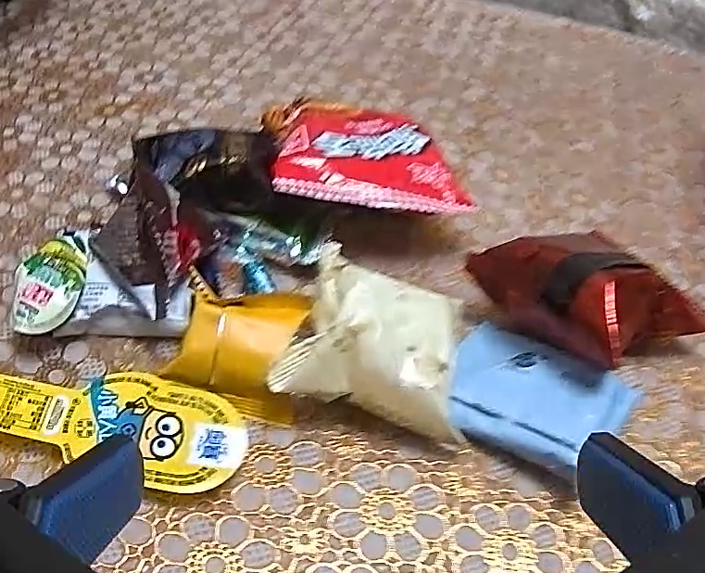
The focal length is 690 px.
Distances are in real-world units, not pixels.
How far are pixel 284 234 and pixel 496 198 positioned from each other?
0.14 m

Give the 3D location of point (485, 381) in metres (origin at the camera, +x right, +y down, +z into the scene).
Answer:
(0.057, 0.041, 0.291)

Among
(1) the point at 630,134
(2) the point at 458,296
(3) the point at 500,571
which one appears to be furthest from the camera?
(1) the point at 630,134

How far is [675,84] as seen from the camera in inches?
21.38

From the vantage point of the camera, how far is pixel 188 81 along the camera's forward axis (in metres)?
0.46

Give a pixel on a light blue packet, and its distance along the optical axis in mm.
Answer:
(541, 410), 273 mm

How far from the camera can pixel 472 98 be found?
47.5 centimetres

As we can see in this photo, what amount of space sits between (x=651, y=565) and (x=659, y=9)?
1.09 m

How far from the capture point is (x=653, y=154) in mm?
454

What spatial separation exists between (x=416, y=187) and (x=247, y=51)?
9.03 inches

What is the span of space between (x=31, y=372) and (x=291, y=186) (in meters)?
0.14

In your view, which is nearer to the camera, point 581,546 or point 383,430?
point 581,546

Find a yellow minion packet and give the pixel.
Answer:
(147, 428)

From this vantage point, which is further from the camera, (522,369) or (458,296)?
(458,296)

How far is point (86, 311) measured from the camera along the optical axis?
288 millimetres

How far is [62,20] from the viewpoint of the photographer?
51.2 centimetres

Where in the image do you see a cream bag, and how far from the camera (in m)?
[383, 345], 0.259 m

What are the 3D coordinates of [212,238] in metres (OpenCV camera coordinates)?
(-0.065, -0.022, 0.317)

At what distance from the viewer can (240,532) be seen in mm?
244

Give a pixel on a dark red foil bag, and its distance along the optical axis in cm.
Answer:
[587, 294], 27.8 cm

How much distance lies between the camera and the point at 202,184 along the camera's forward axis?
0.32m
